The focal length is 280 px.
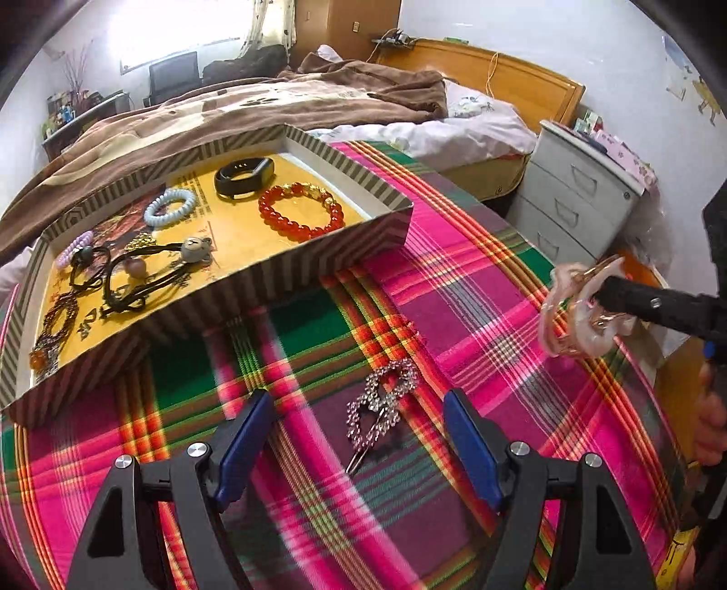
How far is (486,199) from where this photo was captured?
81.3cm

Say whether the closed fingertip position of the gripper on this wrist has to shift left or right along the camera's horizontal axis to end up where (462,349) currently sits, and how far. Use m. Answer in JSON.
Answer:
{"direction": "right", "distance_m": 0.058}

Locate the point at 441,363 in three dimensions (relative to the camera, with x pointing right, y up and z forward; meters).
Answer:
(0.043, -0.024, 0.143)

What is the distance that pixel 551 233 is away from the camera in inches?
30.50

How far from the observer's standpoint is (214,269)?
0.533 feet

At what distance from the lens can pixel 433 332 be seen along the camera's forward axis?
0.155m

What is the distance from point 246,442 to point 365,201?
19.1cm

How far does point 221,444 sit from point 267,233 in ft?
0.501

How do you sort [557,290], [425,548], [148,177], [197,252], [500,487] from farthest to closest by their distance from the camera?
1. [148,177]
2. [197,252]
3. [557,290]
4. [425,548]
5. [500,487]

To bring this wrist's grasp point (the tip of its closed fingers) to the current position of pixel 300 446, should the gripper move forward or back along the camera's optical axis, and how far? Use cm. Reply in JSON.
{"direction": "back", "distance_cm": 1.8}

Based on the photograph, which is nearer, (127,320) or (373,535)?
(373,535)

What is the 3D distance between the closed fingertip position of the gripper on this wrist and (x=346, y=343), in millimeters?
27

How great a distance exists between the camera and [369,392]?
0.124m

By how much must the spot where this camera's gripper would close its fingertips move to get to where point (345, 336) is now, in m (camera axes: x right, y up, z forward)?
(-0.008, 0.025, 0.017)

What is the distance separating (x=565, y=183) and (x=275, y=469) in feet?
3.321

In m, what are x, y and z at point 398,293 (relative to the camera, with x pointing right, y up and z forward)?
(0.023, 0.015, 0.169)

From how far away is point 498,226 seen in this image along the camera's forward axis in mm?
232

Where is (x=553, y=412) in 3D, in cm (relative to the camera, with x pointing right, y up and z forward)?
(11.3, -5.6, 12.9)

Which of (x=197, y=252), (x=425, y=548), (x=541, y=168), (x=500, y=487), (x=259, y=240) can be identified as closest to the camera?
(x=500, y=487)

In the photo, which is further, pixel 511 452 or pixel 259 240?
pixel 259 240

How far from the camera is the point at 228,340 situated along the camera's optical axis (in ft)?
0.456

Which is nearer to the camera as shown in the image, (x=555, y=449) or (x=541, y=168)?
(x=555, y=449)

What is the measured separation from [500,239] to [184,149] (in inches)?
23.55

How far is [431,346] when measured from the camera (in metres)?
0.149

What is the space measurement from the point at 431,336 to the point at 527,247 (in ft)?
0.502

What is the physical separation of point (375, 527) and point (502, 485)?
0.203ft

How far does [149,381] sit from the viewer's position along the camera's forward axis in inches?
4.64
